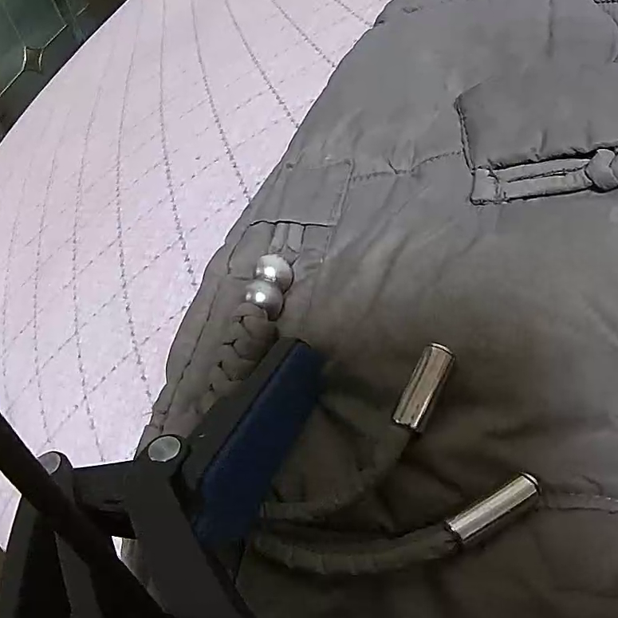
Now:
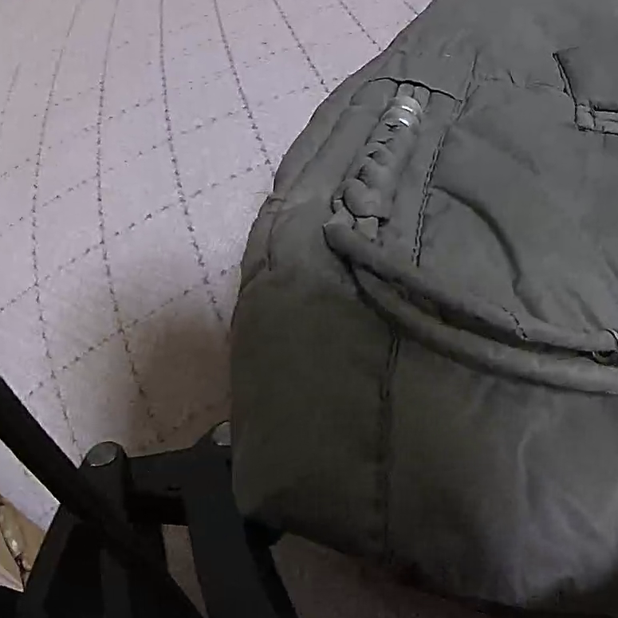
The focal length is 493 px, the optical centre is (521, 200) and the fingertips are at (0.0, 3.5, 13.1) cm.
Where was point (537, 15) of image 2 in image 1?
[439, 56]
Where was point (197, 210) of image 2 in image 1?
[147, 359]
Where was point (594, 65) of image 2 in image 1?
[498, 107]
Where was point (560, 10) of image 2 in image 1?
[467, 40]
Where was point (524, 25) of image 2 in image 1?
[421, 77]
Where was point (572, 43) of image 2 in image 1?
[474, 81]
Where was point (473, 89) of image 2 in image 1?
[347, 203]
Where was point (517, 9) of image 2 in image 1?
[416, 57]
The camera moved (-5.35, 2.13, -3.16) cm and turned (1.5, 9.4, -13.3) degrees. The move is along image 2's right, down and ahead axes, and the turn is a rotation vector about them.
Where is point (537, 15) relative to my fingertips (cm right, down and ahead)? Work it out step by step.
Match in image 1: (439, 56)
Lens distortion: small
With the camera's turn undone = (439, 56) rotated by (-1.5, -9.4, 13.3) degrees = (390, 40)
Disparity in x = 390 − 537 = -147 px
Pixels from centre = 390 − 521 = -131 px
Depth = (focal length × move right − pixels from centre × move ahead) ÷ disparity = (493 × (-5.35) − (-131) × (-3.16)) ÷ (-147) = (-2637.55 − 413.96) ÷ (-147) = -3051.51 ÷ (-147) = 20.8 cm
Right of the camera ≈ 0.7 cm
Down from the camera ≈ -8.2 cm
From the fingertips = (right, down, depth) − fingertips = (0.7, -8.2, 20.8) − (0.0, 3.5, 13.1) = (0.7, -11.7, 7.7) cm
Would the fingertips close on that exact spot? no
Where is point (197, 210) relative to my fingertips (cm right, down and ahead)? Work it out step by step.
Match in image 1: (147, 359)
Lens distortion: too large to triangulate
Estimated depth ≈ 13.6 cm
Right of the camera ≈ -10.6 cm
Down from the camera ≈ 0.3 cm
From the fingertips = (right, down, depth) − fingertips = (-10.6, 0.3, 13.6) − (0.0, 3.5, 13.1) = (-10.6, -3.2, 0.5) cm
Would the fingertips close on that exact spot? no
